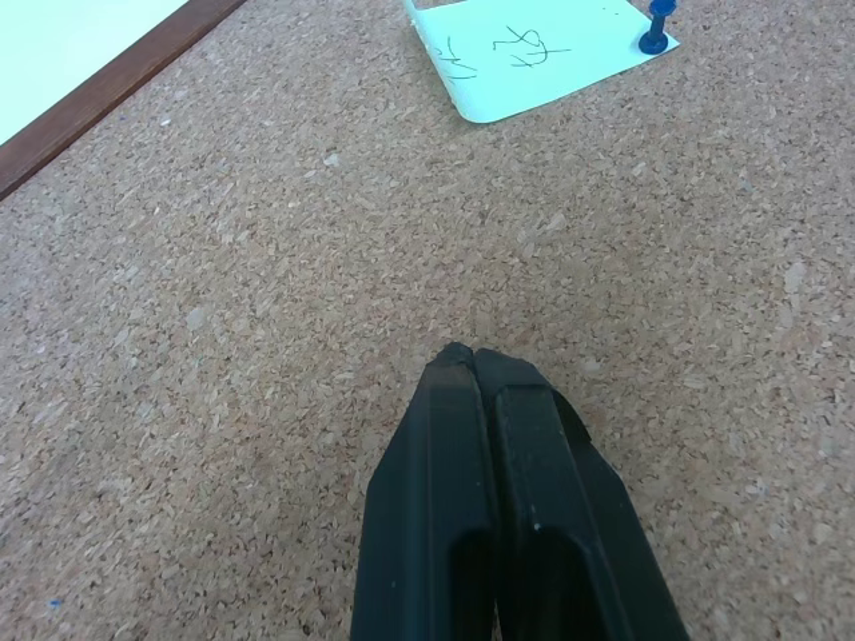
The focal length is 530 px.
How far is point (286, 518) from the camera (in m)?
0.097
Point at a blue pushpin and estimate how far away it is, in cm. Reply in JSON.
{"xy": [653, 28], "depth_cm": 14.2}
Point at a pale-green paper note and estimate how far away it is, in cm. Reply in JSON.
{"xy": [535, 48], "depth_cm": 15.1}
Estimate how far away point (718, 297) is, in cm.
10.7
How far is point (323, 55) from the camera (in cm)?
16.3
